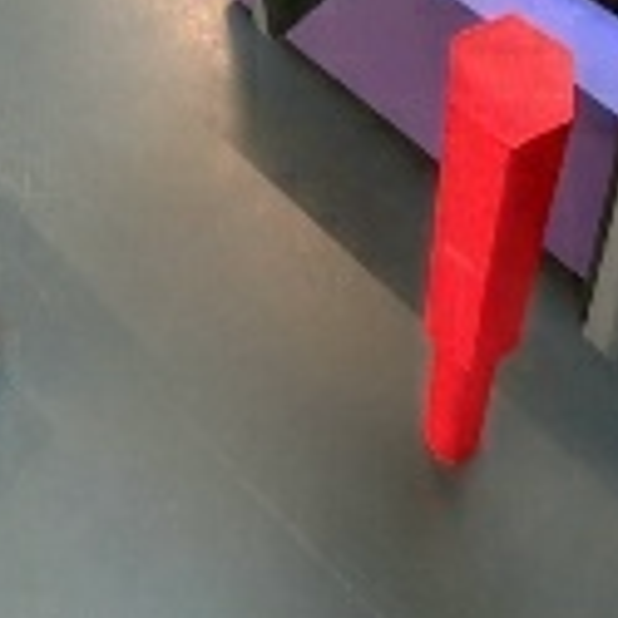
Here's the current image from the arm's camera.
For this image, is the spot at pixel (412,338) less than 0.4 m away from the camera? (Y/N) -> Y
Next, the distance between the spot at pixel (333,200) and the spot at pixel (353,66). (Unit: m) -> 0.033
What's the camera's distance to the spot at pixel (160,131)? (Unit: m) -> 0.252
camera to the spot at pixel (195,304) distance pls
(Unit: m) -> 0.225
Which one is farther, camera-wise: the spot at pixel (353,66) or the spot at pixel (353,407)? -> spot at pixel (353,66)
how far away is the spot at pixel (353,407) from the spot at pixel (239,46)
(Unit: m) -> 0.110
I'd like the distance from the camera to the spot at pixel (333,200). (Unit: m) -> 0.238
